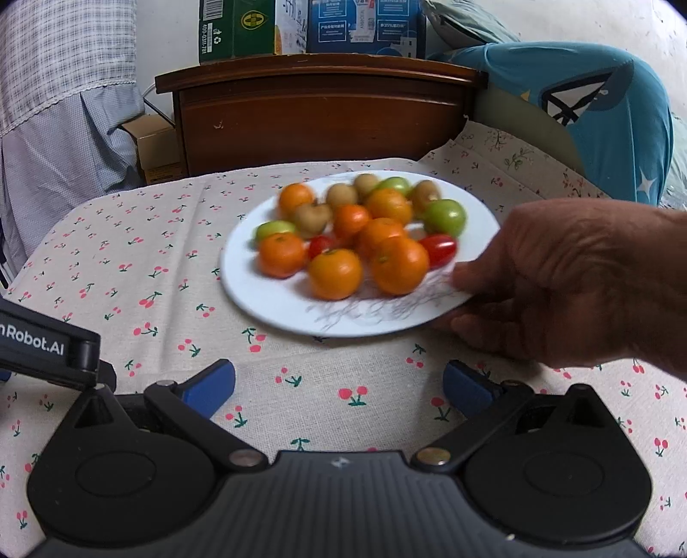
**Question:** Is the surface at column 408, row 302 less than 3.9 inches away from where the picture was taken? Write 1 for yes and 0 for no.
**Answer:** 0

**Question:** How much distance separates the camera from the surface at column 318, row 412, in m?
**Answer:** 0.138 metres.

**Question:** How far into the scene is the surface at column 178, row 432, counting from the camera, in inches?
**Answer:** 2.6 inches.

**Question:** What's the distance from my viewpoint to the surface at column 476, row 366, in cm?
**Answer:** 15.7 centimetres.

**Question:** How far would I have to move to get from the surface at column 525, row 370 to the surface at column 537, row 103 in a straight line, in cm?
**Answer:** 31.2 centimetres.

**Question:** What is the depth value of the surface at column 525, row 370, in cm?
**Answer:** 15.2 centimetres.

